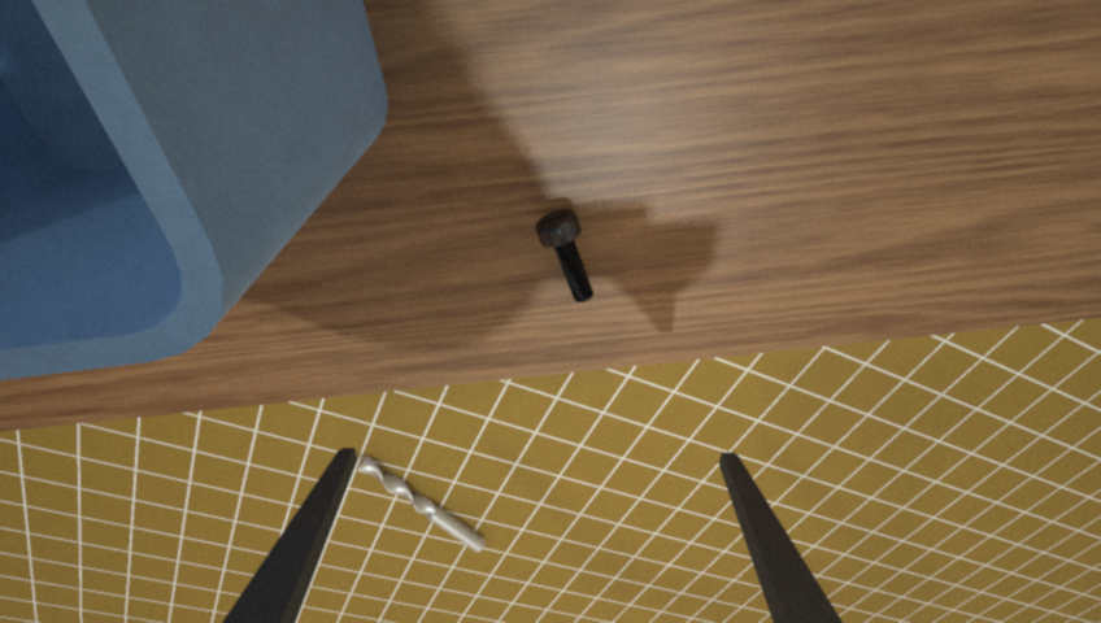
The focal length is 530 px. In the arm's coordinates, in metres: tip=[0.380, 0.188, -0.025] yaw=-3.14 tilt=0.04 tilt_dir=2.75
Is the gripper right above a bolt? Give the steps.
Bolt: pixel (562, 236)
Where the gripper would land: (535, 354)
Offset right in the image: about 0.006 m
Offset up in the image: about 0.046 m
Image right, in the arm's axes = (cos(yaw), sin(yaw)) = (cos(-3.14), sin(-3.14)) = (-1.000, -0.002)
Image up, in the arm's axes = (-sin(yaw), cos(yaw)) = (0.002, -1.000)
Move = offset right * image right + offset up * image up = 0.006 * (-1.000, -0.002) + 0.046 * (0.002, -1.000) = (-0.006, -0.046) m
Goal = tip + move = (0.380, 0.188) + (-0.006, -0.046) = (0.374, 0.142) m
Length of the move = sqrt((-0.006)^2 + (-0.046)^2) = 0.046 m
Lined up (within 0.02 m)? 0.046 >= 0.02, so no
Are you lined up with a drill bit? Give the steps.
Drill bit: pixel (423, 505)
Where the gripper would land: (535, 354)
Offset right in the image: about -0.041 m
Offset up in the image: about -0.068 m
Image right, in the arm's axes = (cos(yaw), sin(yaw)) = (cos(-3.14), sin(-3.14)) = (-1.000, -0.002)
Image up, in the arm's axes = (-sin(yaw), cos(yaw)) = (0.002, -1.000)
Move = offset right * image right + offset up * image up = -0.041 * (-1.000, -0.002) + (-0.068) * (0.002, -1.000) = (0.041, 0.068) m
Goal = tip + move = (0.380, 0.188) + (0.041, 0.068) = (0.421, 0.256) m
Length of the move = sqrt(0.041^2 + 0.068^2) = 0.079 m
Lined up (within 0.02 m)? 0.079 >= 0.02, so no
